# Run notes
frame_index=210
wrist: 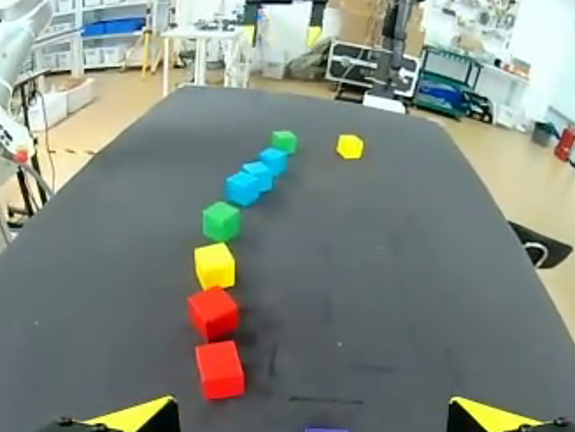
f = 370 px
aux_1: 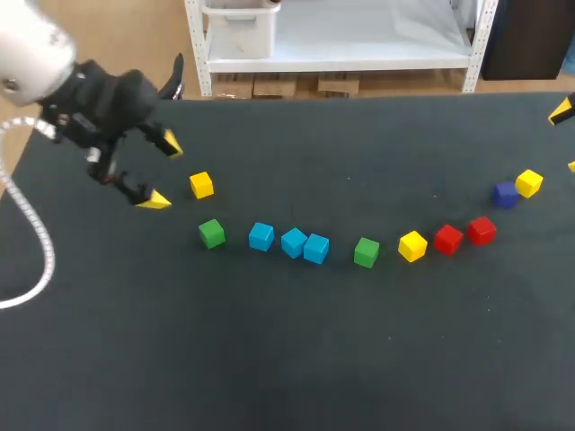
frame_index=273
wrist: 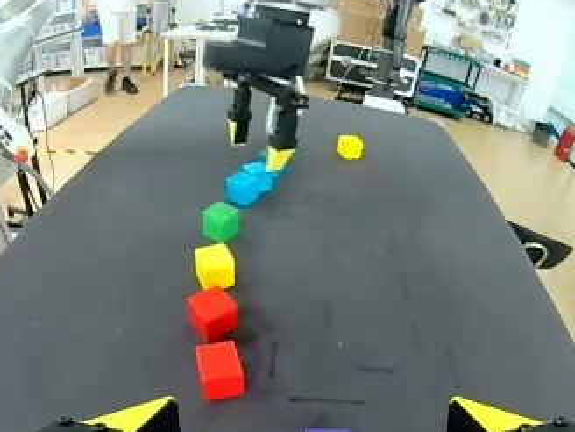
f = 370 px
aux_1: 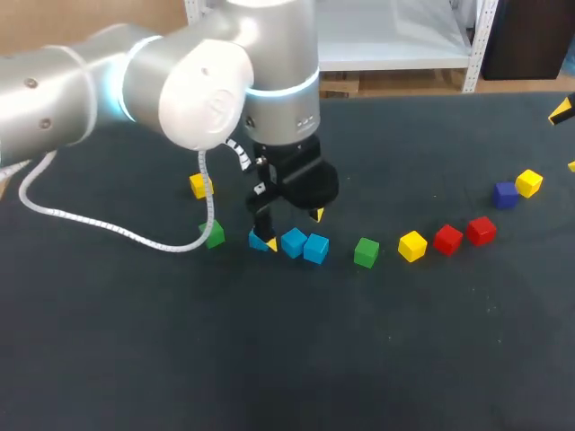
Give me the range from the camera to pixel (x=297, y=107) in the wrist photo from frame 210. 82.4 centimeters
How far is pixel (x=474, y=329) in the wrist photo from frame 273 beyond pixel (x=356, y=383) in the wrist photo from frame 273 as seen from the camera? 6.0 centimeters
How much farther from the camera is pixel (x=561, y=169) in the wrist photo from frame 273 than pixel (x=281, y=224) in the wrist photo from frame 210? 295.0 centimeters
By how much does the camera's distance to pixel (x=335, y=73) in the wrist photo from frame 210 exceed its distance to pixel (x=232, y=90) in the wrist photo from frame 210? 296.2 centimeters
